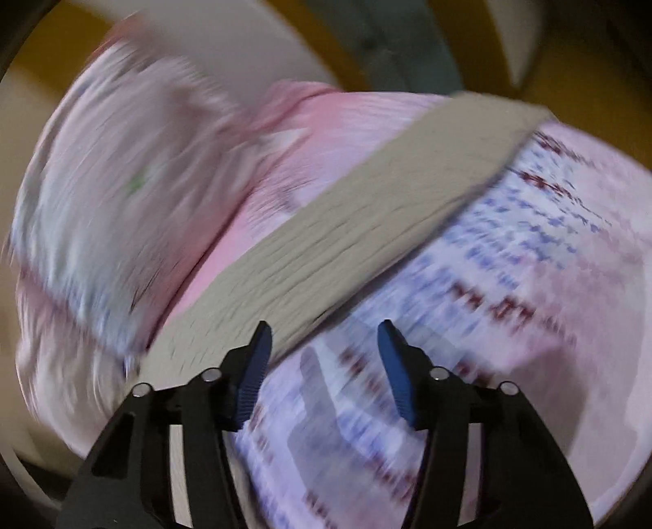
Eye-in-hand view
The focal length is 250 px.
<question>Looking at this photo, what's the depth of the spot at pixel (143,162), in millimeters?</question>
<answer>205 mm</answer>
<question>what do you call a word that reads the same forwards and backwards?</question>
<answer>a palindrome</answer>
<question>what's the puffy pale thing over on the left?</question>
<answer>a pillow</answer>
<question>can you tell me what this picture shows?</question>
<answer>it's a slightly blurry view from above of bedding, with a robot gripper reaching in from the bottom edge.</answer>
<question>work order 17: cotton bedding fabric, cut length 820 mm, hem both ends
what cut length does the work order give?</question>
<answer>the work order gives a cut length of 820 mm.</answer>
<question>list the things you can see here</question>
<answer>there are pale pink and white pillows, a patterned sheet, a long beige strip of cloth and two black gripper fingers.</answer>
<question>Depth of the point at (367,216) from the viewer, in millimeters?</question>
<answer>160 mm</answer>
